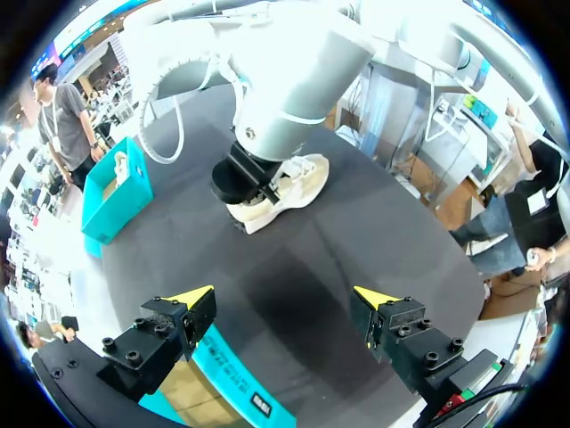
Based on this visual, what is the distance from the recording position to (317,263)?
41.4 centimetres

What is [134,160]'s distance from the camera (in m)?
0.52

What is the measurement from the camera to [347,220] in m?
0.46

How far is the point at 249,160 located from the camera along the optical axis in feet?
0.84

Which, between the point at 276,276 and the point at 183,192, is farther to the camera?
the point at 183,192

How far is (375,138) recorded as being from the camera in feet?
2.49

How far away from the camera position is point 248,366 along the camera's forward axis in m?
0.32

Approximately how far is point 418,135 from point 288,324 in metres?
0.95

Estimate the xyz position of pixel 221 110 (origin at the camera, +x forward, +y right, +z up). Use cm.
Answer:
(74.6, -29.0, 50.6)

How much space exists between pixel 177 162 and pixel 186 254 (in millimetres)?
373

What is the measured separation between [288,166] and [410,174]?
119.9cm

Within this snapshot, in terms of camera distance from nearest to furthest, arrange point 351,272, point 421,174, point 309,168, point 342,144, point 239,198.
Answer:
1. point 239,198
2. point 351,272
3. point 309,168
4. point 342,144
5. point 421,174

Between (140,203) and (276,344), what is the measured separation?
0.60m

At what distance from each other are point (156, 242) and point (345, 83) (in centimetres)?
58.5

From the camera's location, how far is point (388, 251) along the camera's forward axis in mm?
409

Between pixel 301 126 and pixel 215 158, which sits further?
pixel 215 158

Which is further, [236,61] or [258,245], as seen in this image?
[258,245]

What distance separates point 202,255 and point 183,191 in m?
0.24

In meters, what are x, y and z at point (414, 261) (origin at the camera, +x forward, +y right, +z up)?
(0.388, 0.336, -0.111)

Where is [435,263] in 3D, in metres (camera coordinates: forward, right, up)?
(0.377, 0.414, -0.123)

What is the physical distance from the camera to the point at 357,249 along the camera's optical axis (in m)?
0.42

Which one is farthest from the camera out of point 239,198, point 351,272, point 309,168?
point 309,168

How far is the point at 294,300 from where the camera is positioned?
38.1 centimetres
